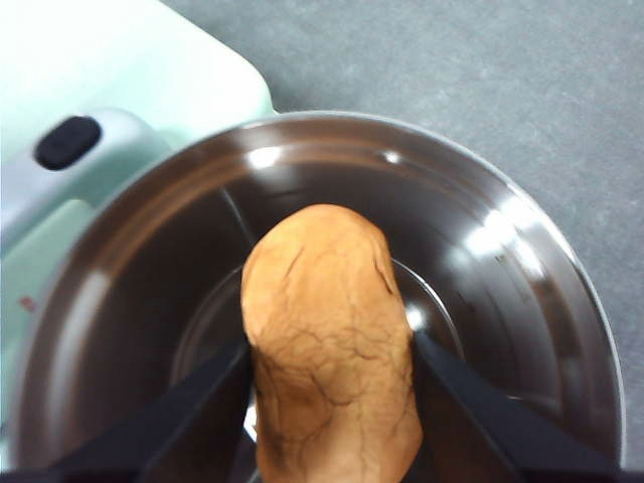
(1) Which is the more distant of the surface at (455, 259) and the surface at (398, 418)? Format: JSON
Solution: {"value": "surface at (455, 259)"}
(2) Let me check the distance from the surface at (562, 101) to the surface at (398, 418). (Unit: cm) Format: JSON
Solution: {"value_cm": 29}
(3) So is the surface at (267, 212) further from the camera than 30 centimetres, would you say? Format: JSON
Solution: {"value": false}
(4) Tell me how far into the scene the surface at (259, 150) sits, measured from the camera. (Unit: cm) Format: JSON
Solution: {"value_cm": 15}
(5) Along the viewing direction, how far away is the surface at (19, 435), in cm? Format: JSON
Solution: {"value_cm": 11}
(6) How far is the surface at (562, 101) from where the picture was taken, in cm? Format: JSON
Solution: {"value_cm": 32}
